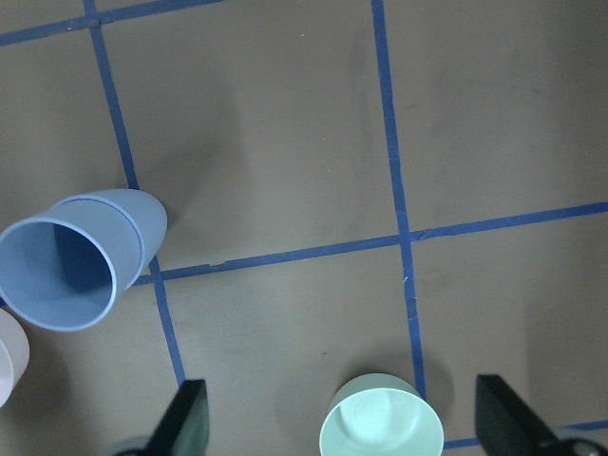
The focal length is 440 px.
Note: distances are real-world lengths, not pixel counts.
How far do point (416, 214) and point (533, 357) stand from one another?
19.5 centimetres

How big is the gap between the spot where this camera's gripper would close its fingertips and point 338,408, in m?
0.329

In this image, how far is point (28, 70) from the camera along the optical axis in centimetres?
39.0

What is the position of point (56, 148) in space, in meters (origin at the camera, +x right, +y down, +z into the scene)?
(-0.230, -0.073, 0.407)

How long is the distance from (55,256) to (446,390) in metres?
0.387

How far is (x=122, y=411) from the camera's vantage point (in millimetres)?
475

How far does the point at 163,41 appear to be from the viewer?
15.01 inches

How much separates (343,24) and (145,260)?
0.254 meters

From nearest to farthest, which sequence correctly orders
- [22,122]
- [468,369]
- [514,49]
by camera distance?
[514,49] < [22,122] < [468,369]

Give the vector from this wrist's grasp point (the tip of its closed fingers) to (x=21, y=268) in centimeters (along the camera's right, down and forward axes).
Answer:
(-20.8, -3.0, 14.3)

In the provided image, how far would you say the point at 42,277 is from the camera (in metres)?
0.318

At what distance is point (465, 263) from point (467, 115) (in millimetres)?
138

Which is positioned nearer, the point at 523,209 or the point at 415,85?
the point at 415,85

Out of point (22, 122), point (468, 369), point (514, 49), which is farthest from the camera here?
point (468, 369)

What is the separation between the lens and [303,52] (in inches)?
14.97

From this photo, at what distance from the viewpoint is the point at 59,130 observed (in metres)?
0.403

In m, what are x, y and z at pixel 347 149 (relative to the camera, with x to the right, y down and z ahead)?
(0.037, -0.071, 0.400)

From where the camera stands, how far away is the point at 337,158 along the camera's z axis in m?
0.402

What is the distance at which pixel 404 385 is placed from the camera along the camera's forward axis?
1.415 ft

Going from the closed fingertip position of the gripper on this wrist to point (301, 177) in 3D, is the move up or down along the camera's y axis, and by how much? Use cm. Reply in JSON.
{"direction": "up", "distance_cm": 10.5}

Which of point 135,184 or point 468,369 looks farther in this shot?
point 468,369

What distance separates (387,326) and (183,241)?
0.217 m

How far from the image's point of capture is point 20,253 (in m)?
0.302

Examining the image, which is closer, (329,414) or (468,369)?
(329,414)

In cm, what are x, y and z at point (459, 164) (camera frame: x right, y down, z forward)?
(13.9, -5.7, 40.1)

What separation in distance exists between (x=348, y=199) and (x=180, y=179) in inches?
6.20

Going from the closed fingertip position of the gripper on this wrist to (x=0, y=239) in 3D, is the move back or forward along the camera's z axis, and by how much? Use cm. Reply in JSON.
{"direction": "forward", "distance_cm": 11.9}
